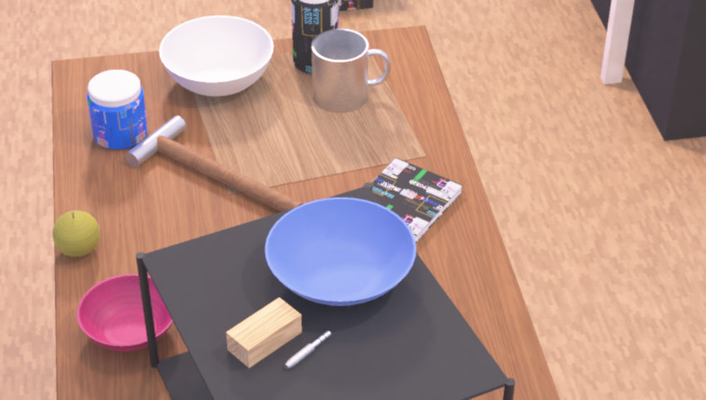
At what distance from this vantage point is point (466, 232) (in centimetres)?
204.0

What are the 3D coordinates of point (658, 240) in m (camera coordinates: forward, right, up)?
(3.234, 0.697, -0.092)

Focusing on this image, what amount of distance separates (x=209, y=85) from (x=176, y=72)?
58 mm

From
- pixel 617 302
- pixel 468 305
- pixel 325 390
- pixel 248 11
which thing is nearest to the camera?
pixel 325 390

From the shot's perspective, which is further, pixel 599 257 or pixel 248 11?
pixel 248 11

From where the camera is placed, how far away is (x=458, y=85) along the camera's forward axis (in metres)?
3.67

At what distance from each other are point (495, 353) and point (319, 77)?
581 mm

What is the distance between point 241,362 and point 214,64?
856 millimetres

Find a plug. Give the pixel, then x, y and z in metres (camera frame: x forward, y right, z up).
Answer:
(305,351), at (1.589, -0.053, -0.169)

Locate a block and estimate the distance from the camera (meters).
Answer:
(264, 332), 1.583 meters

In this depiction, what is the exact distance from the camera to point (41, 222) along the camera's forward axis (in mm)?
3275

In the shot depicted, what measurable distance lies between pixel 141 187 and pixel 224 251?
429mm

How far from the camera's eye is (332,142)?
86.28 inches

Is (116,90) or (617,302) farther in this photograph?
(617,302)

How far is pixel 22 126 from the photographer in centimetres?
354.3

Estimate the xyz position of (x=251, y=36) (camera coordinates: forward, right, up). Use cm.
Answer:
(232.9, -16.6, 26.9)

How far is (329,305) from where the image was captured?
165.5 cm

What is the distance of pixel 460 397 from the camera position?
5.087 ft

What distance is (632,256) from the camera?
3.19 m
